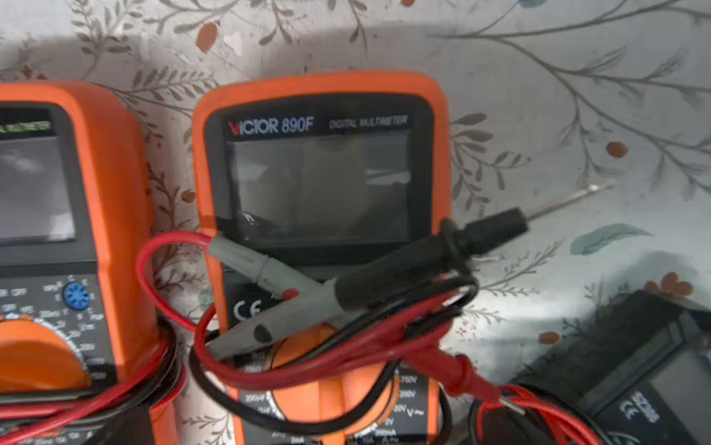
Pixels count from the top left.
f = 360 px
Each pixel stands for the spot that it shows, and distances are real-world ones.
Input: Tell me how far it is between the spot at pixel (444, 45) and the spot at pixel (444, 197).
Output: 64 millimeters
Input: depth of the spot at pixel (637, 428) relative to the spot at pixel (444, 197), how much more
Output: 25 millimeters
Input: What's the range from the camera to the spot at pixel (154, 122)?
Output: 147 millimeters
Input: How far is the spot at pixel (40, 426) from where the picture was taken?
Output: 108 millimeters
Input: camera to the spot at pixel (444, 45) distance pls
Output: 147 millimeters
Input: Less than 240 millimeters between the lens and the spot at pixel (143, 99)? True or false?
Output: True
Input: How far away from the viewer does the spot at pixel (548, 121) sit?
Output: 154 millimeters
